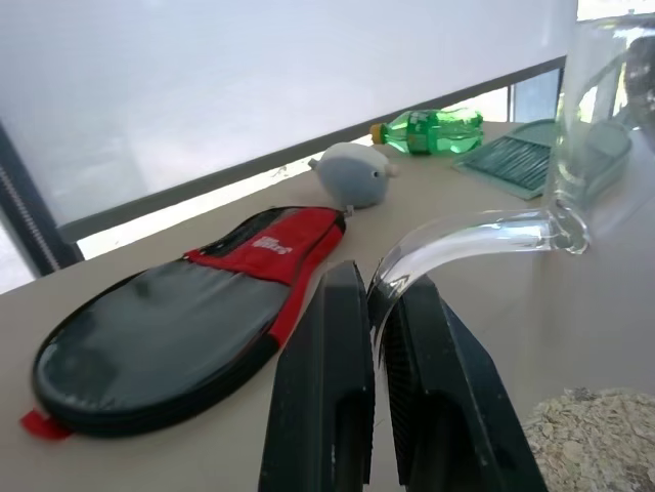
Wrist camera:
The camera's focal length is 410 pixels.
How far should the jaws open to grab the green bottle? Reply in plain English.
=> The estimated width of the green bottle is 0.060 m.
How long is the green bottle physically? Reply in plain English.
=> The physical length of the green bottle comes to roughly 0.156 m.
